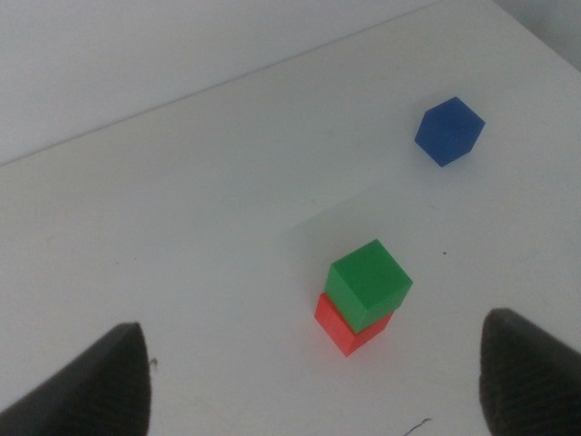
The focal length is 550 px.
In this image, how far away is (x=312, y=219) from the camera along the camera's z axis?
0.62 metres

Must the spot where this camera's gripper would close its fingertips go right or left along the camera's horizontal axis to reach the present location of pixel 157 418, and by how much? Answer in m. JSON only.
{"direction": "left", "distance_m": 0.120}

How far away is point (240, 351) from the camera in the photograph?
1.708 ft

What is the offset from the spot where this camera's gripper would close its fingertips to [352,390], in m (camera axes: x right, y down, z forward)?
(0.051, 0.127, 0.382)

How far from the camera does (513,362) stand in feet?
0.33

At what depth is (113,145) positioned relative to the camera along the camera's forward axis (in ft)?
2.19

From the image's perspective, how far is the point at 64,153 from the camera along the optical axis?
2.143 feet

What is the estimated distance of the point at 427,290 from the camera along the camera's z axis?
1.858 feet

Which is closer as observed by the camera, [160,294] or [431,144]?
[160,294]

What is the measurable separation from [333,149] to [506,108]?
0.25 metres

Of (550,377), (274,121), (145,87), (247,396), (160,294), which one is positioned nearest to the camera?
(550,377)

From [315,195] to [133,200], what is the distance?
0.678ft

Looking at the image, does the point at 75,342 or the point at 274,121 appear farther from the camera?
the point at 274,121

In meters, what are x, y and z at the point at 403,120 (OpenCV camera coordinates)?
(0.148, -0.128, 0.717)

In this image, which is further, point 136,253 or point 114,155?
point 114,155

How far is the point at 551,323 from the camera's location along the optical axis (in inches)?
21.42

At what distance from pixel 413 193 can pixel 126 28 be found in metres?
0.36

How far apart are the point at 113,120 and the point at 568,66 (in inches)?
25.22

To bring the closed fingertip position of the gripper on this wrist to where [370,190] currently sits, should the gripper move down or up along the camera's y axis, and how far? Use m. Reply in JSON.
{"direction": "up", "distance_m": 0.063}

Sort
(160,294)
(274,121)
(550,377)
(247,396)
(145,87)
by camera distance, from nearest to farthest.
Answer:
(550,377), (247,396), (160,294), (145,87), (274,121)

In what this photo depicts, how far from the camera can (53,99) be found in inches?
22.74

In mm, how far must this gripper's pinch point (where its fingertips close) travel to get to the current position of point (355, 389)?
407

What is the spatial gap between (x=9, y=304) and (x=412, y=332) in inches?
15.36

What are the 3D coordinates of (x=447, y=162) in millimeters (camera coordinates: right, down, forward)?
(188, -66, 655)

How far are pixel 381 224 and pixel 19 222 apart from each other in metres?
0.39

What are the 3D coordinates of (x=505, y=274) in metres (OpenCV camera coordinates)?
(0.227, 0.060, 0.578)

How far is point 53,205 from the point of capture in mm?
610
